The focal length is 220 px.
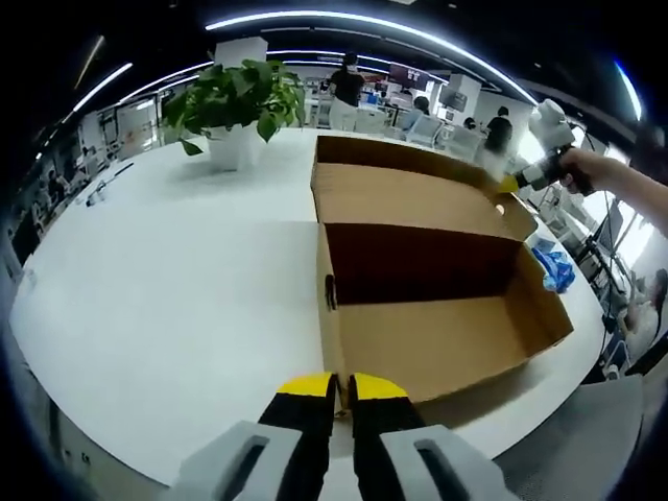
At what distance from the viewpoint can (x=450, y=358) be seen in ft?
0.67

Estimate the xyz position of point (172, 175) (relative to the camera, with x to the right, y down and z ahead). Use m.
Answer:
(-0.493, -0.277, 0.443)

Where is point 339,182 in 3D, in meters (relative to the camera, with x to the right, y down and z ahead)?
(-0.005, -0.105, 0.243)

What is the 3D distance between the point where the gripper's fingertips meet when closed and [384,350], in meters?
0.10

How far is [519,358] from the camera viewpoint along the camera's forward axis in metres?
0.21

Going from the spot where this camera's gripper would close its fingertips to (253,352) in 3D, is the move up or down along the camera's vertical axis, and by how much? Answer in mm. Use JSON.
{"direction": "down", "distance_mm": 29}

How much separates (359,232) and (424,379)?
155 mm

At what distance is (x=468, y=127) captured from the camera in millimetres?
2234

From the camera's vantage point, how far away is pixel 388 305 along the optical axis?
0.24 m

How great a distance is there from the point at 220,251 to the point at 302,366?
0.20m

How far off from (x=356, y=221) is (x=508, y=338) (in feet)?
0.83

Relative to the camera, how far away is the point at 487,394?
0.19 metres

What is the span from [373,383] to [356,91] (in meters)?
2.87

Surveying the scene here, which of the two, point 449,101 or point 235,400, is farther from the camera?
point 449,101

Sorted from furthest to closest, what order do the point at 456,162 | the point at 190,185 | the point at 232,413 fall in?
the point at 190,185, the point at 456,162, the point at 232,413

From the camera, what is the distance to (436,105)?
8.293ft

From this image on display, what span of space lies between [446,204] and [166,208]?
20.32 inches

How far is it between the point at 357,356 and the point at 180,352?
188mm

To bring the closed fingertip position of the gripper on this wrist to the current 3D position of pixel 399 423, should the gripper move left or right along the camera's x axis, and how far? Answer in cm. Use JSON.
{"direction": "right", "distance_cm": 2.2}

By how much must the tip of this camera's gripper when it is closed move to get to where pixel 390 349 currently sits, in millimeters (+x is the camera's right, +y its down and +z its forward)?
(49, 26, 82)

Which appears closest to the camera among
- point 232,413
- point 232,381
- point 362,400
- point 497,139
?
point 362,400

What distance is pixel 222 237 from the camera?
29.7 cm

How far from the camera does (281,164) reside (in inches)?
20.08

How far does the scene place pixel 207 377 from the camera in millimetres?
166

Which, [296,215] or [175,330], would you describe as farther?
[296,215]

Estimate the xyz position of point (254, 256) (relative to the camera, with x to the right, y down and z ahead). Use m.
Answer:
(-0.122, -0.022, 0.281)

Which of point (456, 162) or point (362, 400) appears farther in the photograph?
point (456, 162)
